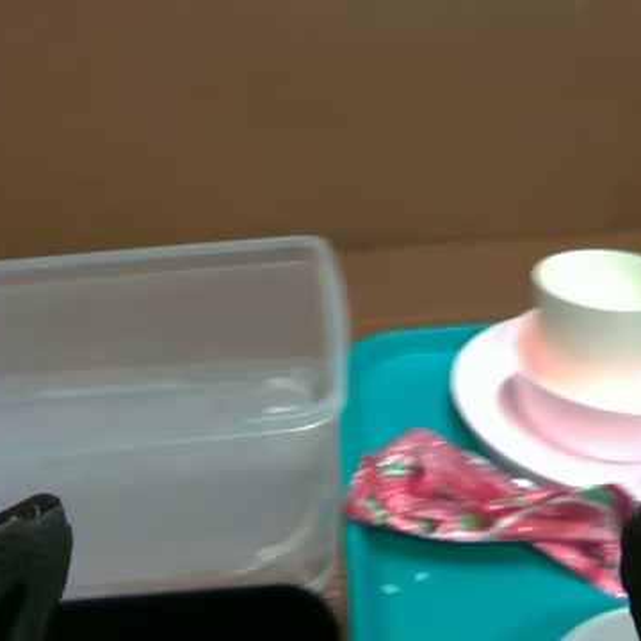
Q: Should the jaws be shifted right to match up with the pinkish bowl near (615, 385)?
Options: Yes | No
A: Yes
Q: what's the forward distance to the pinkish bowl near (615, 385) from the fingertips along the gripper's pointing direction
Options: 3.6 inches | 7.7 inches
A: 7.7 inches
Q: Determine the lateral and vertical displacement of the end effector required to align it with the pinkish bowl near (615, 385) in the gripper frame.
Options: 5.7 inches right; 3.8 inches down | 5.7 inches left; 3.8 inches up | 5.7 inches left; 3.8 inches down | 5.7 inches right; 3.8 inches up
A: 5.7 inches right; 3.8 inches down
